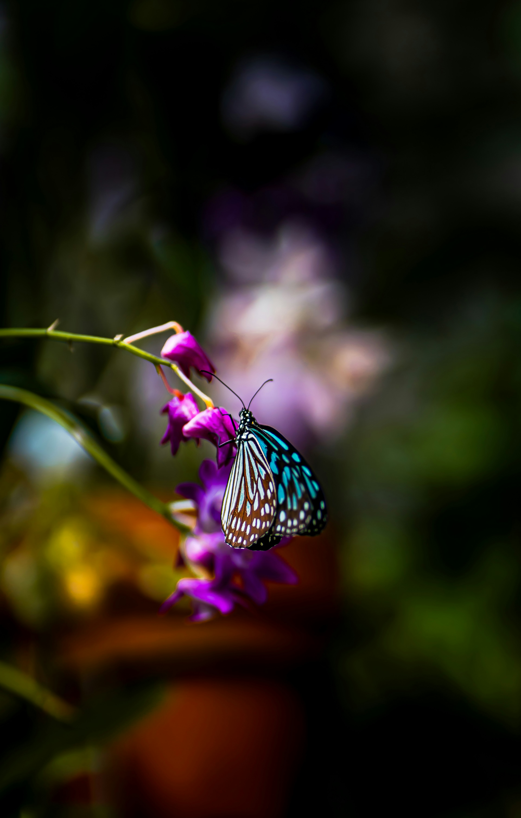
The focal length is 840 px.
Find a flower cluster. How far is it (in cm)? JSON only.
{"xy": [208, 536], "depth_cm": 29.0}
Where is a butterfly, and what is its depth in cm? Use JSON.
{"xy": [268, 488], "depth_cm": 26.7}
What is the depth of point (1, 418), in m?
0.38
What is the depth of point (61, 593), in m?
0.43
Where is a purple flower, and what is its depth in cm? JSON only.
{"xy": [227, 576], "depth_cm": 28.2}
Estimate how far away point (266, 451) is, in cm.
27.3
